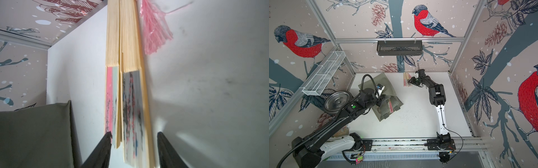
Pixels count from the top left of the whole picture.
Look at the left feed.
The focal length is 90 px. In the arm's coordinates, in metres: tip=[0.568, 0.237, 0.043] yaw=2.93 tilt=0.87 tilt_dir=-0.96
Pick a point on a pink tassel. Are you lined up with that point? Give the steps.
Pink tassel: pixel (155, 29)
Where the gripper would land if lowered straight down: (142, 132)
Gap right in the image: about 0.017 m
Gap up in the image: about 0.106 m
Image right, in the arm's axes = (cos(yaw), sin(yaw)) = (cos(2.93), sin(2.93)) = (-0.978, 0.210)
Image up, in the arm's axes = (-sin(yaw), cos(yaw)) = (-0.210, -0.978)
Move = gap right * image right + gap up * image up = 0.017 * (-0.978, 0.210) + 0.106 * (-0.210, -0.978) = (-0.039, -0.100) m
Goal = tip + move = (0.568, 0.237) + (-0.039, -0.100) = (0.529, 0.137) m
Length of the move = sqrt((-0.039)^2 + (-0.100)^2) = 0.107 m
Lined up (within 0.02 m)? 0.107 >= 0.02, so no
